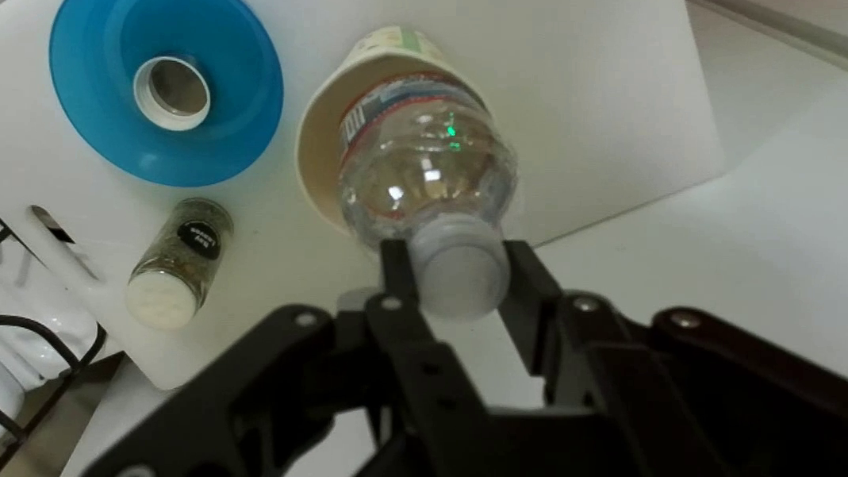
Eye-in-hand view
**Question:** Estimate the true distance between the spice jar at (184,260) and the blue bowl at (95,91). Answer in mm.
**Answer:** Around 106 millimeters, point to point.

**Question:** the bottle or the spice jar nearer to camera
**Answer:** The bottle is in front.

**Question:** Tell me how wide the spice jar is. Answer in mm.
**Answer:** I'd say 41 millimeters.

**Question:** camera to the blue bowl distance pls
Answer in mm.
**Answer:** The depth is 324 millimeters.

